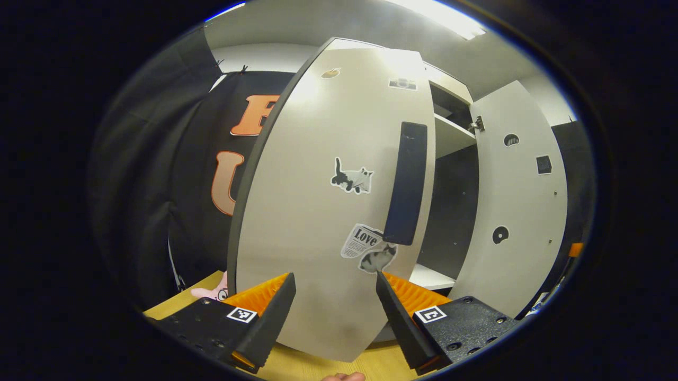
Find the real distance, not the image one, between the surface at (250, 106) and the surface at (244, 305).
91.9 cm
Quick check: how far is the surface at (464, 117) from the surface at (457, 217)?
36.7 cm
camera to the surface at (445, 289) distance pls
30.8 cm
